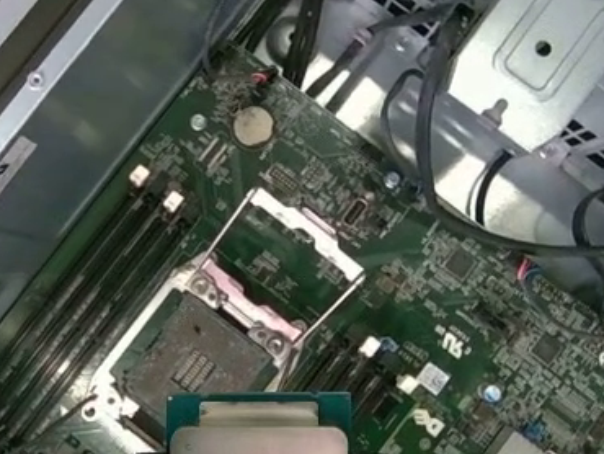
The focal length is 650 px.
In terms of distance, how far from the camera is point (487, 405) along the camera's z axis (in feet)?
1.061

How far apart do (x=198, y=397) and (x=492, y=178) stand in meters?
0.229

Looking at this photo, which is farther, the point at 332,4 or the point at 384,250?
the point at 332,4

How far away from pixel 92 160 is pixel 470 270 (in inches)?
7.46

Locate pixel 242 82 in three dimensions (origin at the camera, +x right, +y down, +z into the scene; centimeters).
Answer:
(-3.0, -7.3, 32.6)

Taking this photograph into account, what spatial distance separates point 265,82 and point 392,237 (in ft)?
0.323

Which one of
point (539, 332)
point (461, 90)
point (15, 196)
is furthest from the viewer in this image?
point (539, 332)

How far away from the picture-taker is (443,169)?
1.141ft

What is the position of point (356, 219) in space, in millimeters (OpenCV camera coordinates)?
(25, -3, 314)

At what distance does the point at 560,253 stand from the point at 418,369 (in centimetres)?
8.7

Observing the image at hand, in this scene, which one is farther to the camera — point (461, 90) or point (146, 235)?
point (146, 235)

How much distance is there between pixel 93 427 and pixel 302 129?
179 mm

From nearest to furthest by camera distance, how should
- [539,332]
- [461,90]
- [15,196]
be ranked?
[15,196] → [461,90] → [539,332]

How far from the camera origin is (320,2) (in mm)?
340

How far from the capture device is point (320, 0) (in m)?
0.340

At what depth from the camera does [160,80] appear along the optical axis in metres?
0.289

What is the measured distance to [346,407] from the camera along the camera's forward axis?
0.169 metres

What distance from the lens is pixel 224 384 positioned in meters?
0.311

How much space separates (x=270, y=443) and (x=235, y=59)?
220 millimetres

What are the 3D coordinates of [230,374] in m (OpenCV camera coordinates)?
(-0.035, 0.071, 0.311)

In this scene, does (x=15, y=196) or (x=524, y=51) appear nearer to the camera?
(x=15, y=196)

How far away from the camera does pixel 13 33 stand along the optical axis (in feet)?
0.557

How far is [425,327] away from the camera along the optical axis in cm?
32.6
